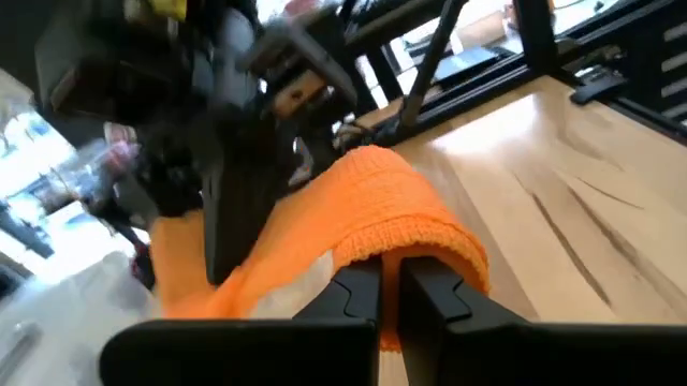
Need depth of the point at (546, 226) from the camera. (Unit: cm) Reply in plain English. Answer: The point at (546, 226) has a depth from the camera of 31.3 cm.
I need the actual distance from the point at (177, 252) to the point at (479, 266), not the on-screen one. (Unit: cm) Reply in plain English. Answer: The estimated distance from the point at (479, 266) to the point at (177, 252) is 15.7 cm.
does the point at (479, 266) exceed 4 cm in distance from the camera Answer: Yes
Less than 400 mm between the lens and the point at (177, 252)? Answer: Yes
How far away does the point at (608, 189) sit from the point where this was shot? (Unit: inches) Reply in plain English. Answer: The camera is separated from the point at (608, 189) by 12.2 in.
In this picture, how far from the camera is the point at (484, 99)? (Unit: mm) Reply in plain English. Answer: Along the camera's viewing axis, the point at (484, 99) is 525 mm out.
